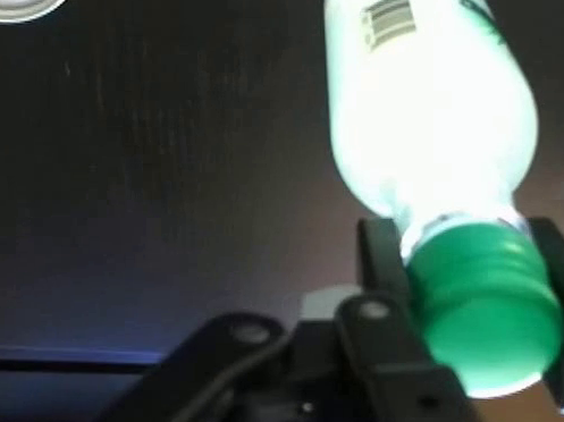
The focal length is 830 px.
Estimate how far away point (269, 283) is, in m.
0.559
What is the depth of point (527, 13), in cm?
45.1
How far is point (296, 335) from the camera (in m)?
0.129
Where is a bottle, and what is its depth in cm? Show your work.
Pixel: (435, 117)
Edges: (362, 202), (536, 116)
Size in pixels = √((536 - 362)² + (202 - 116)²) = 194 px
Physical size ≈ 4.4 cm
Depth = focal length · physical size / size in pixels = 830 · 4.4 / 194 = 18.8 cm
